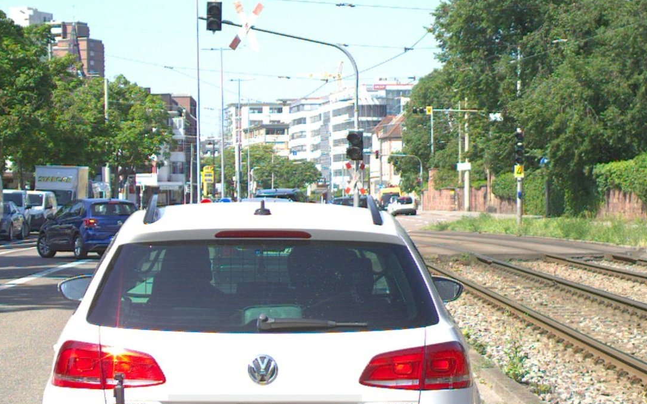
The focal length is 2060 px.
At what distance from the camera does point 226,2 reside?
5244 centimetres

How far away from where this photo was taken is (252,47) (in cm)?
5269

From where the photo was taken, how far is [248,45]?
5229 cm

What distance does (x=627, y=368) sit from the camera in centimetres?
1773

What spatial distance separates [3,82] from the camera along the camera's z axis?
79.0 meters
